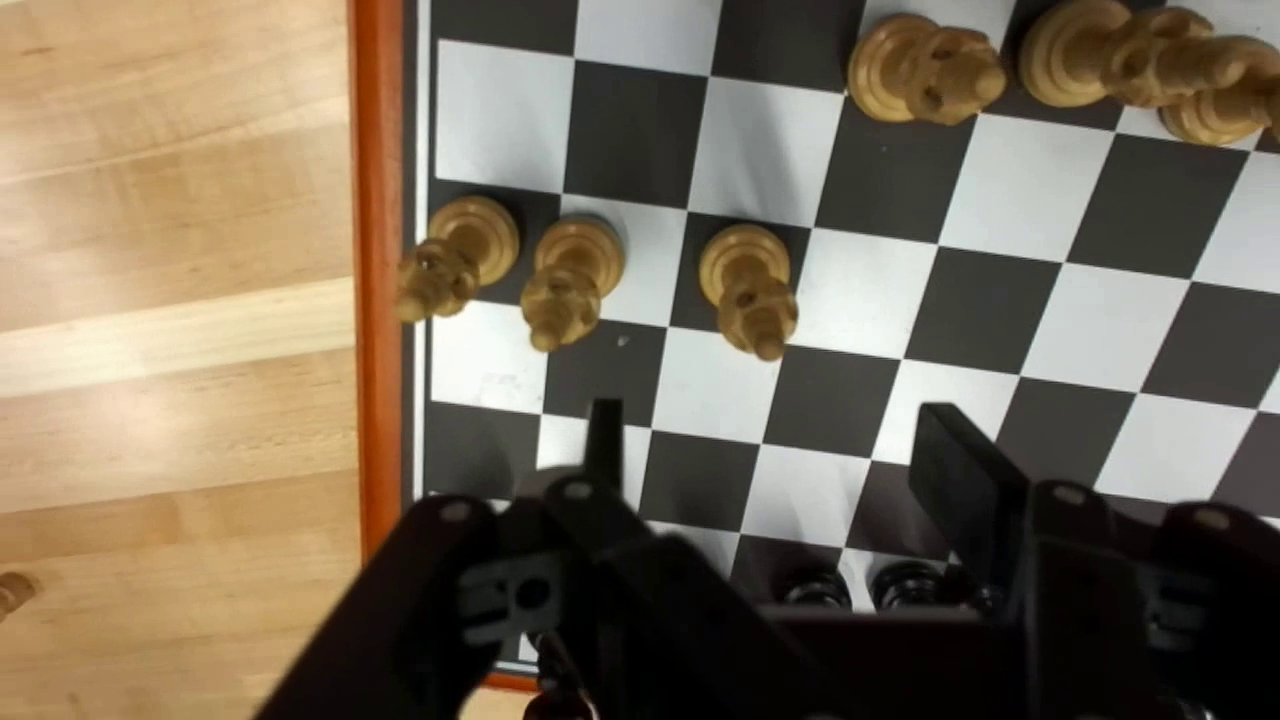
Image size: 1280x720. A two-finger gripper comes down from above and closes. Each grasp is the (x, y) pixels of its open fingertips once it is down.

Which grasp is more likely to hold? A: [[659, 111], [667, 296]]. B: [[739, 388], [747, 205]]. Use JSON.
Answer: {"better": "B", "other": "misses"}

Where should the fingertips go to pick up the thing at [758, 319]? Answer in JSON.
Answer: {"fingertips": [[729, 194], [778, 392]]}

